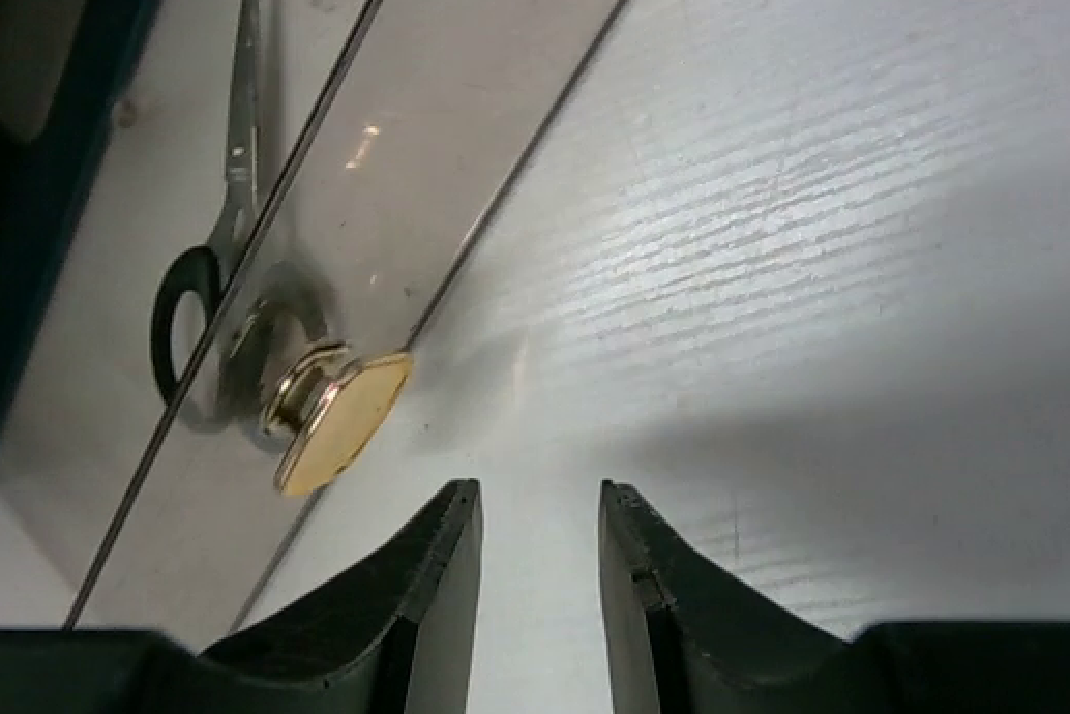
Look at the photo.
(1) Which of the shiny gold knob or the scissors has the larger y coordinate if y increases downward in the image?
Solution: the shiny gold knob
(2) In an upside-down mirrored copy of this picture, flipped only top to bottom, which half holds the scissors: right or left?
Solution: left
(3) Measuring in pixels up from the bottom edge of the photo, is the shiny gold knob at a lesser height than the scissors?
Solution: yes
